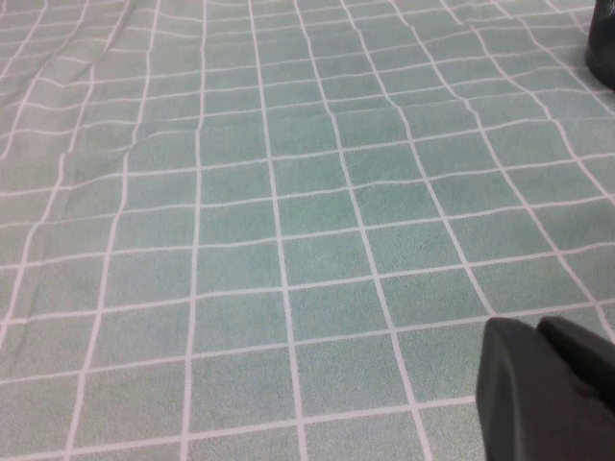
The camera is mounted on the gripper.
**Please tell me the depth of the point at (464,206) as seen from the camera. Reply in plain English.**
Close to 34.1cm.

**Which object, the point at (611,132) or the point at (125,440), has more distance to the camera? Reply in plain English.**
That's the point at (611,132).

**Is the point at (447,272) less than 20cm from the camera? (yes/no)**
No.

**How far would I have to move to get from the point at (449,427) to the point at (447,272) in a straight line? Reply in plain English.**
Somewhere around 9.0cm.

